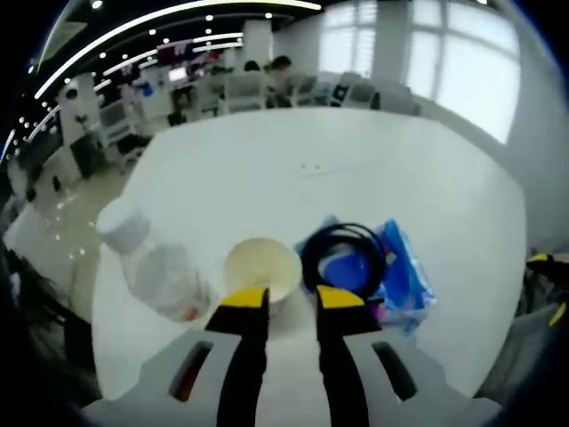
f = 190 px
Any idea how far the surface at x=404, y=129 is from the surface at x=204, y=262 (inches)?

42.6 inches

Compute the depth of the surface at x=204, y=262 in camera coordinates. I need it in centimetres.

24.9 centimetres

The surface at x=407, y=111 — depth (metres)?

1.263 metres

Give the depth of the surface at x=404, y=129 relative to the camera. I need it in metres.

0.832 metres

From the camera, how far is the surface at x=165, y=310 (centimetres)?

10.5 centimetres

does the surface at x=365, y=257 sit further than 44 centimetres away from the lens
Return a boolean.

false

